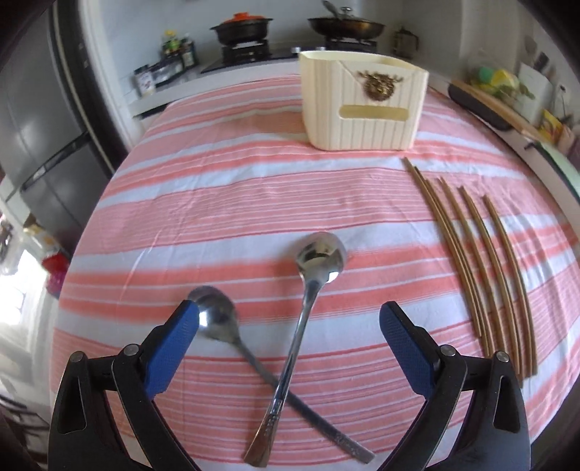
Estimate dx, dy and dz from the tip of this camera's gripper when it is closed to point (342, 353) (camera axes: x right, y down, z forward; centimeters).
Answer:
(3.8, 4.5, 0.9)

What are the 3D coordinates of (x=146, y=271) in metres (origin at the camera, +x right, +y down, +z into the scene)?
(-0.141, 0.032, 0.190)

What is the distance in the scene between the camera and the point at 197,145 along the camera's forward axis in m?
0.319

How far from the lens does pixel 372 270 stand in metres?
0.175

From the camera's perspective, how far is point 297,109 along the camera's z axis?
0.367 meters

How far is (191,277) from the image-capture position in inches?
7.24

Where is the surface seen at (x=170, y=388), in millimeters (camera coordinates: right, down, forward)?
(-90, 113, 126)

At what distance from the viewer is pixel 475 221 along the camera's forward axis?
0.194 m

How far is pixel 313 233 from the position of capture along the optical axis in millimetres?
201

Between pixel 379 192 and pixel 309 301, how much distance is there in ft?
0.465

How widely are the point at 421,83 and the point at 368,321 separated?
0.277 meters

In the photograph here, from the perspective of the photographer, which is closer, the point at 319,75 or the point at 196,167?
the point at 319,75

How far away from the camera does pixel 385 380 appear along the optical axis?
0.122 meters

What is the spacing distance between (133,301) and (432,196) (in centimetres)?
33.5

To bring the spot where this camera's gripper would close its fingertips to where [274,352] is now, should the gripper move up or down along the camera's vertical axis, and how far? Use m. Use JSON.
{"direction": "down", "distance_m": 0.045}

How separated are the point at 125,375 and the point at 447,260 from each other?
0.239m

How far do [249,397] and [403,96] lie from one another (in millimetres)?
341

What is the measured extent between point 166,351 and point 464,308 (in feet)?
0.700

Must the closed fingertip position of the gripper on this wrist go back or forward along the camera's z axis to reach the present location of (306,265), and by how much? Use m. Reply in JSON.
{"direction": "forward", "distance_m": 0.047}

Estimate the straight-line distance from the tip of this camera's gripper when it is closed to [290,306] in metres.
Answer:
0.037

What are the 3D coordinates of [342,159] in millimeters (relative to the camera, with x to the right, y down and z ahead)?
(69, -102, 265)

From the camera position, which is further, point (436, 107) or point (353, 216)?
point (436, 107)

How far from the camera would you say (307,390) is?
0.413 ft

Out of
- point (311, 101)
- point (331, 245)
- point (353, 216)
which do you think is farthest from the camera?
point (311, 101)

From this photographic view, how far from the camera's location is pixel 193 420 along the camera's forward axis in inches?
4.37

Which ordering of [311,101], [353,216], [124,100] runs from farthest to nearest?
1. [124,100]
2. [311,101]
3. [353,216]

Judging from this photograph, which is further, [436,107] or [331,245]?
[436,107]
